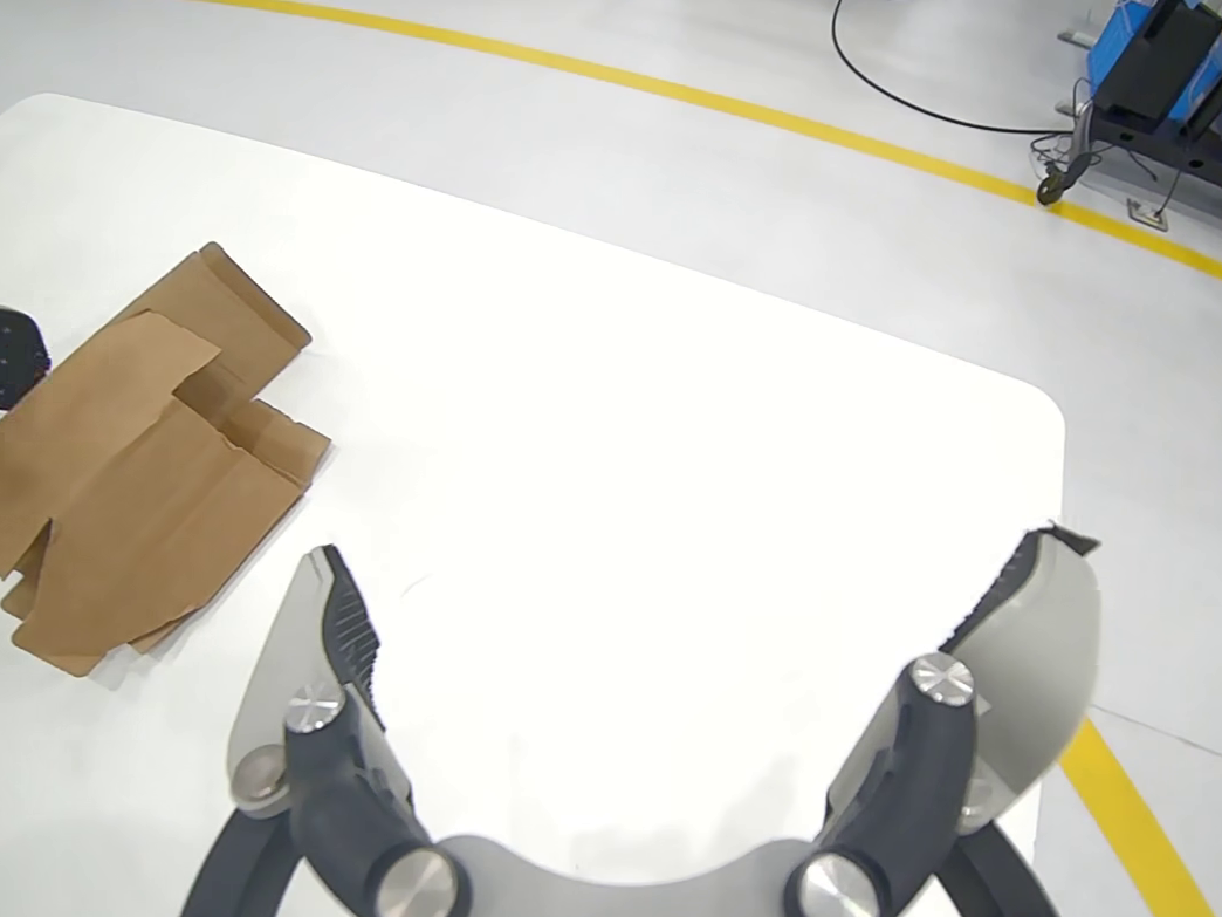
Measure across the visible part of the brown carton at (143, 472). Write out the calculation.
Real span ≈ 13.8 cm
Edge pixels: (48, 376), (237, 568)
Span in the image = √((237 - 48)² + (568 - 376)²) = 269 px
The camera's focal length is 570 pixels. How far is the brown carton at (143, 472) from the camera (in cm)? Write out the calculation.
Distance from the camera = focal length × real span / span in the image = 570 × 13.8 / 269 = 29.2 cm
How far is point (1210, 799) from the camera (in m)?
0.845
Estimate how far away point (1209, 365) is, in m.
1.309
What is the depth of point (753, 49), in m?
1.897
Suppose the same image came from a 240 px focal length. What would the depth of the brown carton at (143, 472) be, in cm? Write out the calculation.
Distance from the camera = focal length × real span / span in the image = 240 × 13.8 / 269 = 12.3 cm
